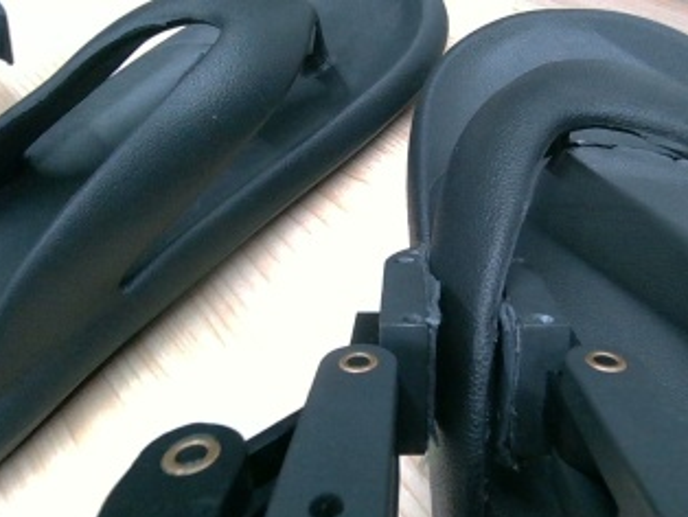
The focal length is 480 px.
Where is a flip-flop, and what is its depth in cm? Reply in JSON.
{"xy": [130, 171], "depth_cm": 13.0}
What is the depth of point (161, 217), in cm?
14.4
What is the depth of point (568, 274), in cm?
13.6
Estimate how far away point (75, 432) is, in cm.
16.2
